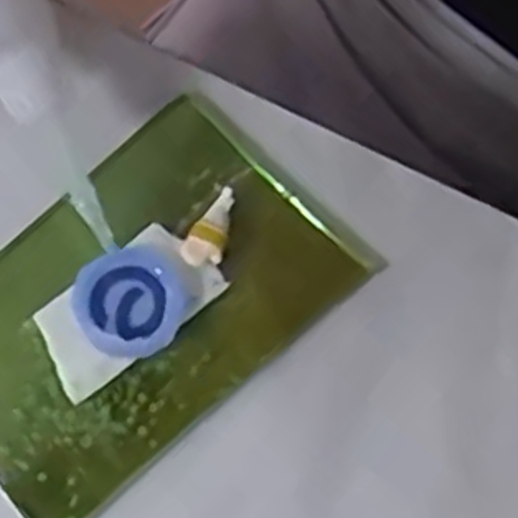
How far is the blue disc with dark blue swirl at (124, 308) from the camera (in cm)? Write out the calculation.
Opposite edges: (70, 300), (191, 300)
Actual size ≈ 3.0 cm
Size in pixels = 191 - 70 = 121 px
Focal length ≈ 940 px
Distance from the camera = focal length × actual size / size in pixels = 940 × 3.0 / 121 = 23.3 cm
